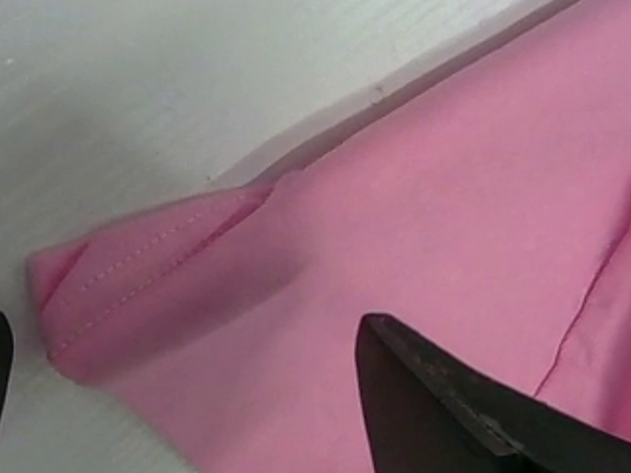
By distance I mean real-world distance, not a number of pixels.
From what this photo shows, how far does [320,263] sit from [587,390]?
0.133 meters

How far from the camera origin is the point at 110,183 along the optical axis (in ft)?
0.485

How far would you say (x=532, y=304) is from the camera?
0.239m

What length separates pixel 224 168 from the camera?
6.38 inches

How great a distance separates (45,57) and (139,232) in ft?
0.132

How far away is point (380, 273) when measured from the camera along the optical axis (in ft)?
0.650

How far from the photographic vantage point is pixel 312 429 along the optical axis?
0.202 metres

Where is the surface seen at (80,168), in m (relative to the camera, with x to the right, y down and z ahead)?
(-0.045, -0.013, 0.143)

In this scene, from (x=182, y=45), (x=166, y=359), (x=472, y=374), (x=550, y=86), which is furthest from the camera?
(x=550, y=86)

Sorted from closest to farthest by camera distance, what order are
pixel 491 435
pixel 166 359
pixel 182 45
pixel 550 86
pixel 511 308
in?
pixel 491 435
pixel 182 45
pixel 166 359
pixel 550 86
pixel 511 308

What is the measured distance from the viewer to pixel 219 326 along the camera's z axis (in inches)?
6.83

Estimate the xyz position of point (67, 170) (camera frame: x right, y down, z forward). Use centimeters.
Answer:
(-4.8, -1.3, 14.2)

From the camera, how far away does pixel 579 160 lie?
227 mm

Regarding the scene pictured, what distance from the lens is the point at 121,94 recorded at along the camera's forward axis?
0.471 feet

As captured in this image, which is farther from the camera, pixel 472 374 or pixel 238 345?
pixel 238 345

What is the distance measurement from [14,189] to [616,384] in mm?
221

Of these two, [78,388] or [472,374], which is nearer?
[472,374]

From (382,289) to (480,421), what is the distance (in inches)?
4.19

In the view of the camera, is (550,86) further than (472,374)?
Yes

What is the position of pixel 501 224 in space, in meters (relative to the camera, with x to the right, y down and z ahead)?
(0.050, -0.003, 0.218)

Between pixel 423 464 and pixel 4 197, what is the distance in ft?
0.285

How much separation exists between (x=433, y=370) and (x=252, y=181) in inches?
2.74

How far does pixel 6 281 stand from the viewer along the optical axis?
0.142 m
